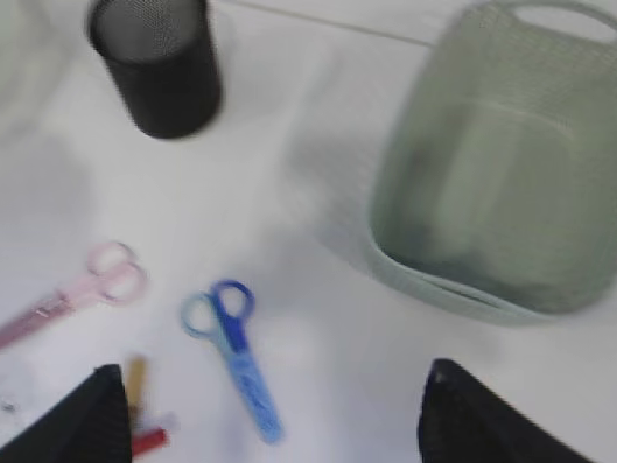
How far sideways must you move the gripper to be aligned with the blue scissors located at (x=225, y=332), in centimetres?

Probably 2.8 cm to the left.

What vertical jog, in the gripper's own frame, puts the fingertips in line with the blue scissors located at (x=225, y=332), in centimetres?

Go 14.4 cm down.

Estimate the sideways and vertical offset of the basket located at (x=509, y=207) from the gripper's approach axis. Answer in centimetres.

It's 18.3 cm to the right and 7.0 cm down in the gripper's frame.

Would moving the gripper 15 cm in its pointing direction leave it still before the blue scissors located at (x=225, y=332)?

Yes.

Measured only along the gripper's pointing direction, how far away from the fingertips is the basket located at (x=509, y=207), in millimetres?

302 mm along the approach axis.

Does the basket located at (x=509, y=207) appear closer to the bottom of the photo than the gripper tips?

No.

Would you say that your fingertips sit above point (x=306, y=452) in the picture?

Yes.

